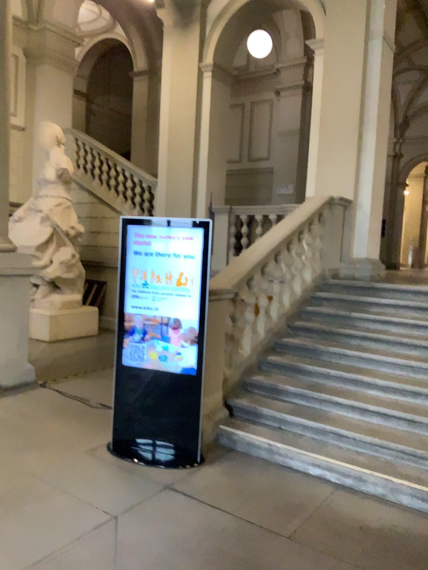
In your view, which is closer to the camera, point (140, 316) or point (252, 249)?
point (140, 316)

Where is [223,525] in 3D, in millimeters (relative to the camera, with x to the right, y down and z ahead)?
(46, 1408, 2773)

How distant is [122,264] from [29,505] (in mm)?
1740

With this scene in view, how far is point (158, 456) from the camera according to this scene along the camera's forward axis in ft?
11.6

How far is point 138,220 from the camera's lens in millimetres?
3688

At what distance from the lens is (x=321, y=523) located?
2855mm

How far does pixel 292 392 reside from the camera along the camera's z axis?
426cm

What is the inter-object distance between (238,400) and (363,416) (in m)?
1.09

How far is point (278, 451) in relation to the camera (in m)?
3.61

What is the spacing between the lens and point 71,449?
366cm

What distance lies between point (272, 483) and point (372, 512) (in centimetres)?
67

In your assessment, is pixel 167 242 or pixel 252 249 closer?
pixel 167 242

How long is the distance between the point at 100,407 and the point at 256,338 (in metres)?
1.65

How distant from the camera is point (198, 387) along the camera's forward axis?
12.0 feet

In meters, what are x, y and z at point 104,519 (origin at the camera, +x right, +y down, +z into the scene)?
(-0.64, 1.36, 2.76)

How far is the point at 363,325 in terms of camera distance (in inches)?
193

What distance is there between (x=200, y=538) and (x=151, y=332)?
1523mm

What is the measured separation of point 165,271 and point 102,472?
4.89 feet

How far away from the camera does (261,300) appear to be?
4777mm

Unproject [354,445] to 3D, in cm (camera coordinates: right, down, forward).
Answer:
(104, 121, 355)
